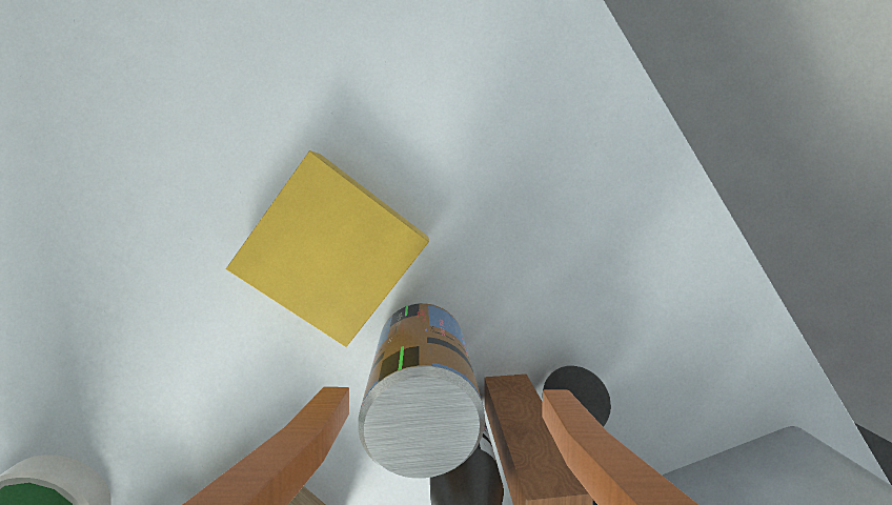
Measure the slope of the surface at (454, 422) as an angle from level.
0°

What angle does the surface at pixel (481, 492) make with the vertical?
23°

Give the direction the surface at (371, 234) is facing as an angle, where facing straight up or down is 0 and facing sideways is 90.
0°

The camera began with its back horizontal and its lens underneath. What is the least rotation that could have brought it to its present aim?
12°

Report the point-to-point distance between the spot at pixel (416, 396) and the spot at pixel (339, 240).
0.13 m

